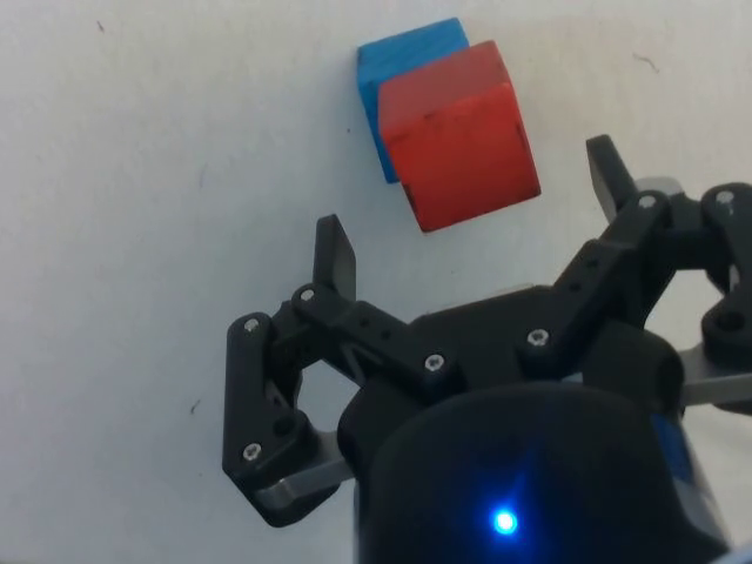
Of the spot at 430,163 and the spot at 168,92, the spot at 430,163 is higher.
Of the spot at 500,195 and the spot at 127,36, the spot at 127,36 is lower.
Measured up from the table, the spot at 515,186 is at 10.7 centimeters.
